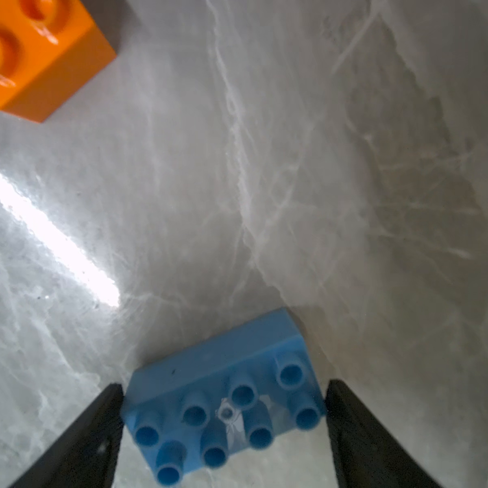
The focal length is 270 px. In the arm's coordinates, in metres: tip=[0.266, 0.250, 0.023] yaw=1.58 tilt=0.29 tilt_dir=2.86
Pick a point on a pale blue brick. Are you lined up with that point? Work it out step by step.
Pale blue brick: pixel (223, 405)
Spot straight below the gripper: (220, 399)
Error right in the image: about 0.000 m
Error up in the image: about 0.003 m
Image right, in the arm's axes = (cos(yaw), sin(yaw)) = (cos(1.58), sin(1.58)) = (-0.009, 1.000)
Image up, in the arm's axes = (-sin(yaw), cos(yaw)) = (-1.000, -0.009)
Move = error right * image right + error up * image up = 0.000 * (-0.009, 1.000) + 0.003 * (-1.000, -0.009) = (-0.003, 0.000) m
Goal = tip + move = (0.266, 0.250) + (-0.003, 0.000) = (0.263, 0.250) m
Length of the move = sqrt((-0.003)^2 + 0.000^2) = 0.003 m
Lined up (within 0.02 m)? 0.003 < 0.02, so yes
